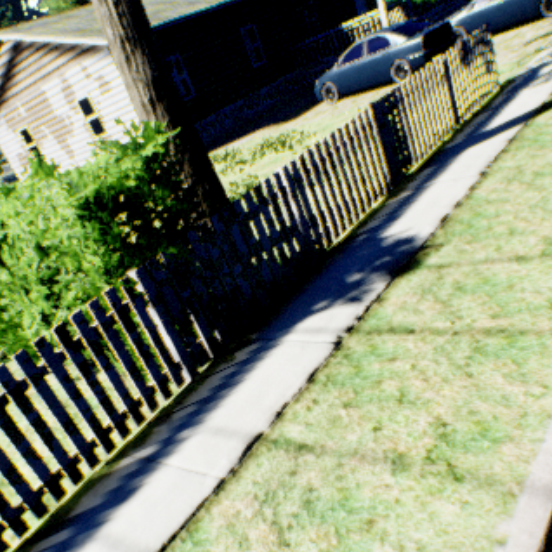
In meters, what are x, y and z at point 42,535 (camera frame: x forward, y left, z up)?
(3.99, 1.81, -2.01)

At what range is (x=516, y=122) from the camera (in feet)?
30.9

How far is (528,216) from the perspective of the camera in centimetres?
602

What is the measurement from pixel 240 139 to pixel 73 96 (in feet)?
21.9

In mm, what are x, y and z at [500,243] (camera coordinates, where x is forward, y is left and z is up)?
(5674, -2220, 273)

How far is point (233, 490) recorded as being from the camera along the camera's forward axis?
370cm

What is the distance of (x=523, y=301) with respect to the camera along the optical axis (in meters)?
4.58

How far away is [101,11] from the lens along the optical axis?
7.49m

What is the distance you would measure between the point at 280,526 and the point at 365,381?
4.84ft

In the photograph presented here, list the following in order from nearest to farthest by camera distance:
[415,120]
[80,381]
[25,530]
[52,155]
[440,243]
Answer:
[25,530], [440,243], [80,381], [415,120], [52,155]

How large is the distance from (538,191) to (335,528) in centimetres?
490

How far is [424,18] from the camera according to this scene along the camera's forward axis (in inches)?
1056

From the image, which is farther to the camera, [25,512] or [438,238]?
[438,238]

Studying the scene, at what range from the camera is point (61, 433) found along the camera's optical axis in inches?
222

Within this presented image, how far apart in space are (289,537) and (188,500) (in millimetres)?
955

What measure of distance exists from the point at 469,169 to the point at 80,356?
6013 millimetres

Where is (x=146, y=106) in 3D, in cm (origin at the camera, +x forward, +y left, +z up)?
(780, 174, 219)

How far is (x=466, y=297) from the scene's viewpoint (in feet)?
16.3

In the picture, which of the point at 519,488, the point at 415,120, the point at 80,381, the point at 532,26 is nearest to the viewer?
the point at 519,488

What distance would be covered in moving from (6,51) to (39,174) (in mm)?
19772

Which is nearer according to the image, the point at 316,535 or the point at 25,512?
the point at 316,535

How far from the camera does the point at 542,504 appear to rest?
2762mm

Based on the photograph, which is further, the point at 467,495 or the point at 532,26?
the point at 532,26
